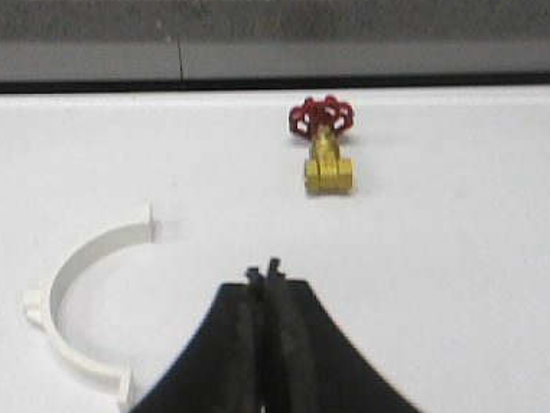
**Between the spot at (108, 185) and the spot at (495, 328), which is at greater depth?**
the spot at (108, 185)

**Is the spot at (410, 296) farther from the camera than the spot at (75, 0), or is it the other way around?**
the spot at (75, 0)

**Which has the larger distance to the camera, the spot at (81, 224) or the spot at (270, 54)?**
the spot at (270, 54)

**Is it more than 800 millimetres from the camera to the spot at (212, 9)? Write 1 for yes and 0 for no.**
0

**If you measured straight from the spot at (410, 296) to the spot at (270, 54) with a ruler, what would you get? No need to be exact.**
approximately 246 millimetres

